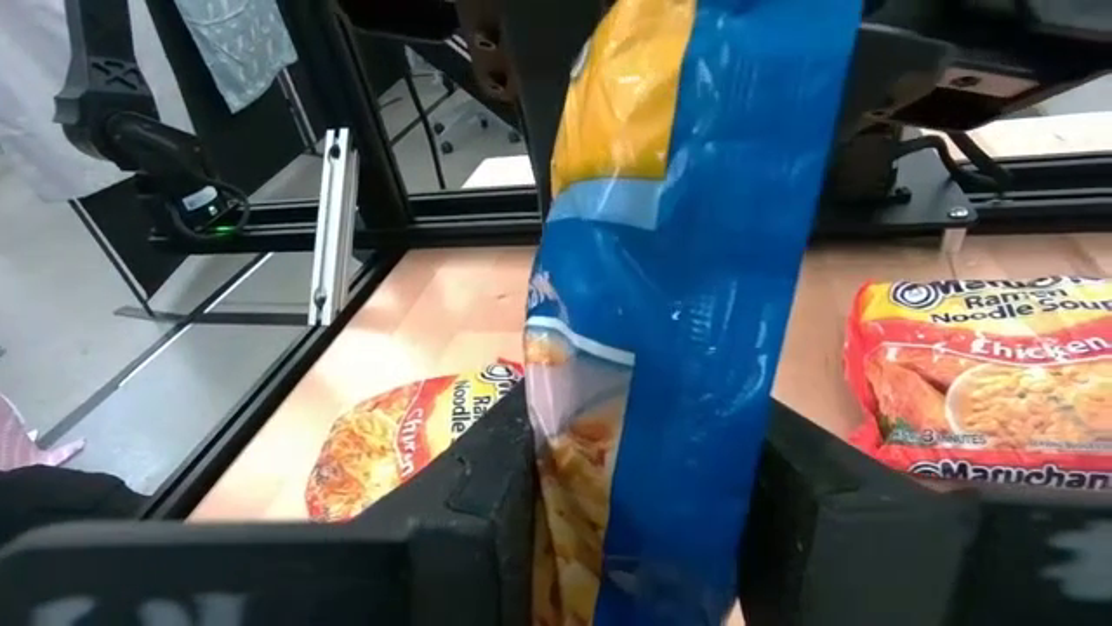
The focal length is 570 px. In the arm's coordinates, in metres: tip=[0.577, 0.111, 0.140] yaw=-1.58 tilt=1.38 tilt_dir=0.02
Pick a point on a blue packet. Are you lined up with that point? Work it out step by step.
Blue packet: pixel (704, 101)
Where the gripper would land if lowered vertically: (611, 409)
Error right in the image: about 0.015 m
Error up in the image: about -0.017 m (measured in the arm's xy plane; from this camera angle, the point appears above the landing spot)
Image right, in the arm's axes = (cos(yaw), sin(yaw)) = (cos(-1.58), sin(-1.58)) = (-0.009, -1.000)
Image up, in the arm's axes = (-sin(yaw), cos(yaw)) = (1.000, -0.009)
Move = error right * image right + error up * image up = 0.015 * (-0.009, -1.000) + (-0.017) * (1.000, -0.009) = (-0.017, -0.015) m
New position = tip + move = (0.577, 0.111) + (-0.017, -0.015) = (0.560, 0.096) m
Length of the move = sqrt((-0.017)^2 + (-0.015)^2) = 0.023 m
Lined up (within 0.02 m)? 0.023 >= 0.02, so no
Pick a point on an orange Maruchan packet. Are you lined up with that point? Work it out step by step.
Orange Maruchan packet: pixel (979, 355)
Where the gripper would land if lowered vertically: (611, 409)
Error right in the image: about 0.157 m
Error up in the image: about 0.114 m
Image right, in the arm's axes = (cos(yaw), sin(yaw)) = (cos(-1.58), sin(-1.58)) = (-0.009, -1.000)
Image up, in the arm's axes = (-sin(yaw), cos(yaw)) = (1.000, -0.009)
Move = error right * image right + error up * image up = 0.157 * (-0.009, -1.000) + 0.114 * (1.000, -0.009) = (0.113, -0.158) m
New position = tip + move = (0.577, 0.111) + (0.113, -0.158) = (0.690, -0.047) m
Length of the move = sqrt(0.113^2 + (-0.158)^2) = 0.194 m
Lined up (within 0.02 m)? 0.194 >= 0.02, so no
